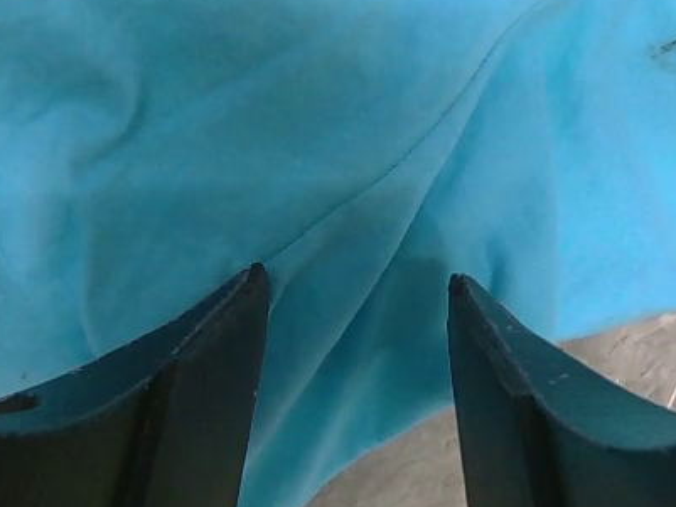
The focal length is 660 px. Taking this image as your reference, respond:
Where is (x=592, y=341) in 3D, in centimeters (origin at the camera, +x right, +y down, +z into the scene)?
(8.8, 3.0, 22.6)

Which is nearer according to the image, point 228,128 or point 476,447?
point 476,447

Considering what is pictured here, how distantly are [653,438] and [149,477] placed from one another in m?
0.056

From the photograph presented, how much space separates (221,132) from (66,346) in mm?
57

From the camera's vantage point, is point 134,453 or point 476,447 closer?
point 134,453

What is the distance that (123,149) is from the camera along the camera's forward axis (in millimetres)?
141

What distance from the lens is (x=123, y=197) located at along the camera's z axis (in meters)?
0.144

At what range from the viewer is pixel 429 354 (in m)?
0.189

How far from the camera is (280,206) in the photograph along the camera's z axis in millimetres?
158

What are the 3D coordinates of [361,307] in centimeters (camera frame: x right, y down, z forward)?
(0.6, 1.4, 17.7)

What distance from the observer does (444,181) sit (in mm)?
177

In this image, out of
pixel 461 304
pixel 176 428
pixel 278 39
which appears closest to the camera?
pixel 176 428

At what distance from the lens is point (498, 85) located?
17.6 cm

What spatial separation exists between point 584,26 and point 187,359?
15.0 cm

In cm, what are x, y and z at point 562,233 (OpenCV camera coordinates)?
(6.8, -0.6, 19.7)

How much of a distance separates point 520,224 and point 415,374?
0.052 meters

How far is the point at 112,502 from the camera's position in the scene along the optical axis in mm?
70

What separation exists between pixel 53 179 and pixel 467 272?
0.108 m

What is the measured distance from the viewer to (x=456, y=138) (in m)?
0.173

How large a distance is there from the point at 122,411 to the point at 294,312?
9.4cm

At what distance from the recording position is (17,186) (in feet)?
0.444

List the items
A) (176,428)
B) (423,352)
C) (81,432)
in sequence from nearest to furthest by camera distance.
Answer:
(81,432)
(176,428)
(423,352)

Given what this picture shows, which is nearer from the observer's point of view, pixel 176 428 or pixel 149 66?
pixel 176 428
